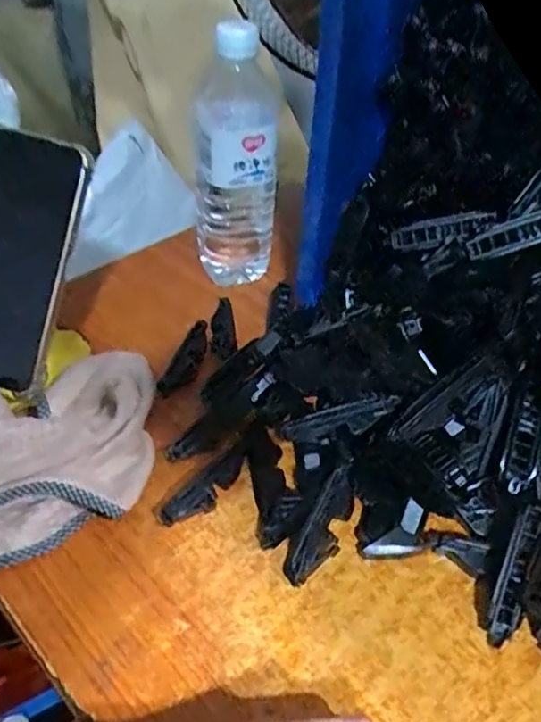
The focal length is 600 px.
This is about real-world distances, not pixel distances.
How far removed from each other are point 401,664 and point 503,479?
118 millimetres

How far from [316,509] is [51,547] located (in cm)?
16.2

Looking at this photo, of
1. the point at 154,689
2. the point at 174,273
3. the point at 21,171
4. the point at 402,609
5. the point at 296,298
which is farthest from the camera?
the point at 174,273

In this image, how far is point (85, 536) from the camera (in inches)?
14.50

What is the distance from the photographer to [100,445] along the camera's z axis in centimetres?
37.6

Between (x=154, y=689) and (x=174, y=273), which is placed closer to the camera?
(x=154, y=689)

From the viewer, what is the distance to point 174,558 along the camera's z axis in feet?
1.187

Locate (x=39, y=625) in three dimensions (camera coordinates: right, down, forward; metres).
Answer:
(-0.130, 0.149, 0.335)

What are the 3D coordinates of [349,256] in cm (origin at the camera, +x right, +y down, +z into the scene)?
(6.4, -8.4, 48.3)

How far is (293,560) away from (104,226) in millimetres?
539

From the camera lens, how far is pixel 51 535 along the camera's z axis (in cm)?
36.2

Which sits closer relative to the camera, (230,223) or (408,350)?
(408,350)

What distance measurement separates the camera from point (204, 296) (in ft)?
1.817

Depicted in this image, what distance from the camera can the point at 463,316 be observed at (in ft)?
1.314

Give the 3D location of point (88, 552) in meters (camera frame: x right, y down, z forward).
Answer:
(-0.110, 0.116, 0.362)

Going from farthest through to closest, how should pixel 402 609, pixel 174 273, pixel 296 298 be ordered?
1. pixel 174 273
2. pixel 296 298
3. pixel 402 609

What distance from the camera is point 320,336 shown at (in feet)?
1.483

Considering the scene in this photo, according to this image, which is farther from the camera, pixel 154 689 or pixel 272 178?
pixel 272 178

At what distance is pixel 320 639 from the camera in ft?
1.086

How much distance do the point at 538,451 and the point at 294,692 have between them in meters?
0.192

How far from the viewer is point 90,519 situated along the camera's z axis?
37.2 cm

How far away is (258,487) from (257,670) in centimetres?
11.4

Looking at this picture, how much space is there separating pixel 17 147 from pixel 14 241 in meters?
0.113
